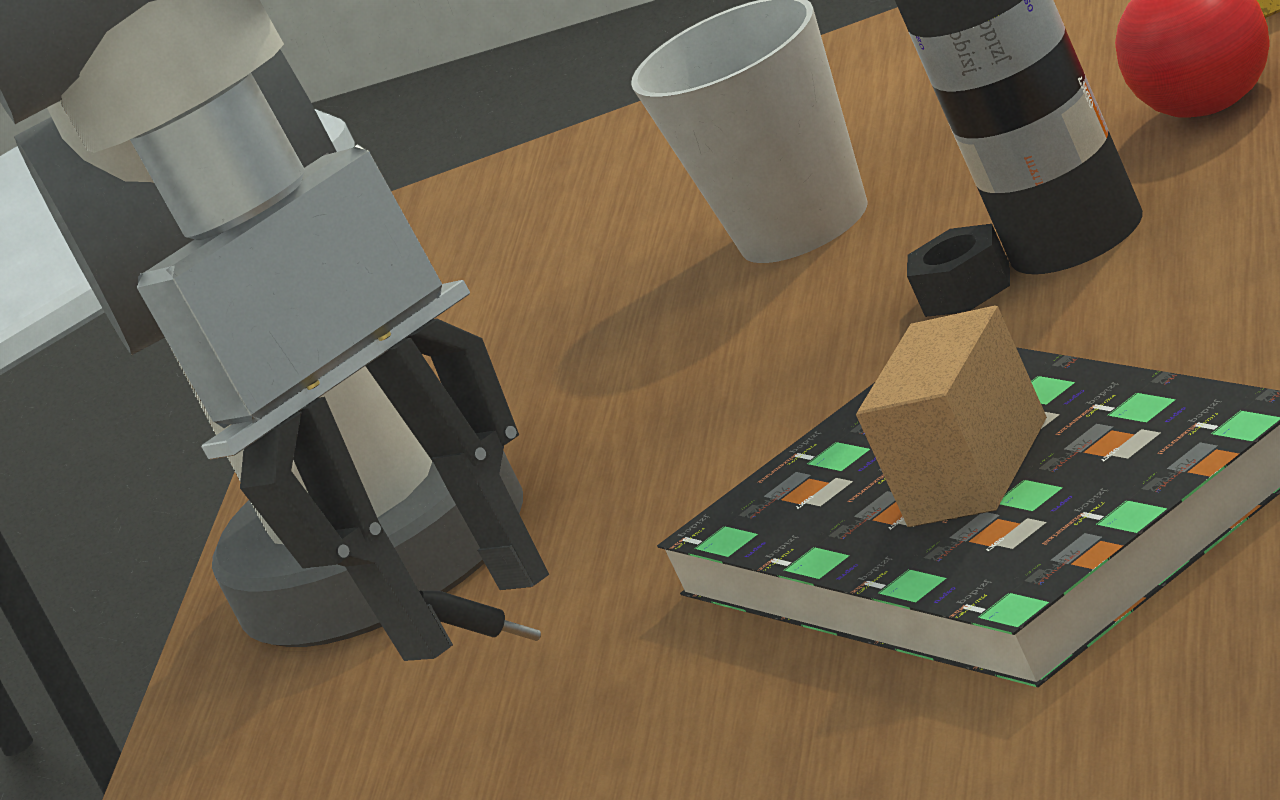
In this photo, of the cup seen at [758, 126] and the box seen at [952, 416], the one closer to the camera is the box.
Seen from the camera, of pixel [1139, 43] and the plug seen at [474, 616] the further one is pixel [1139, 43].
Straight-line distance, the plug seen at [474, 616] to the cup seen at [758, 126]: 46 centimetres.
